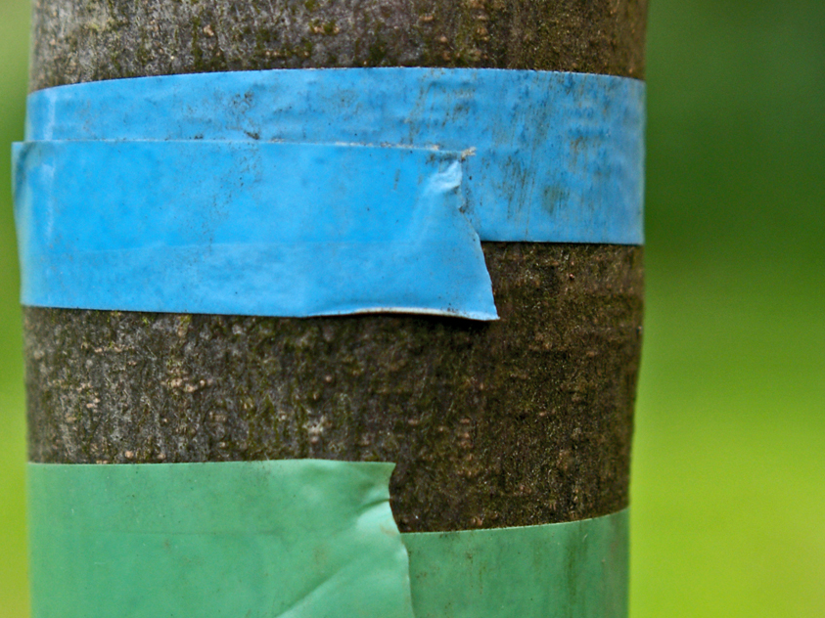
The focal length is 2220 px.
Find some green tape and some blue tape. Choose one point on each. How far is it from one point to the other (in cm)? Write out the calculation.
Green tape: at (453, 592), depth ≈ 32.3 cm
Blue tape: at (483, 110), depth ≈ 32.3 cm
Gap across the image ≈ 7.0 cm
Depth gap = 32.3 − 32.3 = 0.0 cm
Straight-line distance = √(gap across the image² + depth gap²) = √(7.0² + 0.0²) = 7.0 cm
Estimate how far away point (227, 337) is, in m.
0.322
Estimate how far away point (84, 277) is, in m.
0.333
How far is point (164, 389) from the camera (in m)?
0.325
